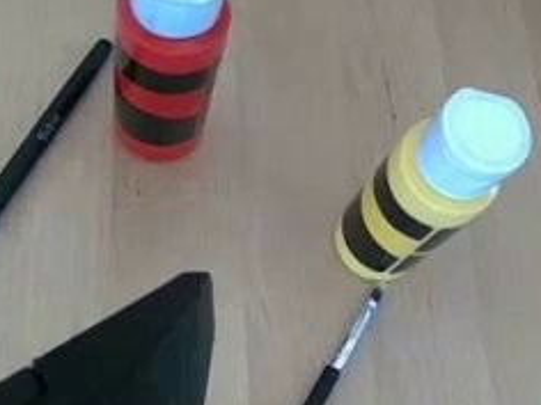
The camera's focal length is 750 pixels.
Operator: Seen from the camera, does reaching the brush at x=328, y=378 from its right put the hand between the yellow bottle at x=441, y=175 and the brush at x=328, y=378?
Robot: yes
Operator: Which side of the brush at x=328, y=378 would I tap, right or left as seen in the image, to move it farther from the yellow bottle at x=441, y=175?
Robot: right
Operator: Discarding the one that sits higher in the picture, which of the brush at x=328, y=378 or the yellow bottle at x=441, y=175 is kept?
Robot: the brush
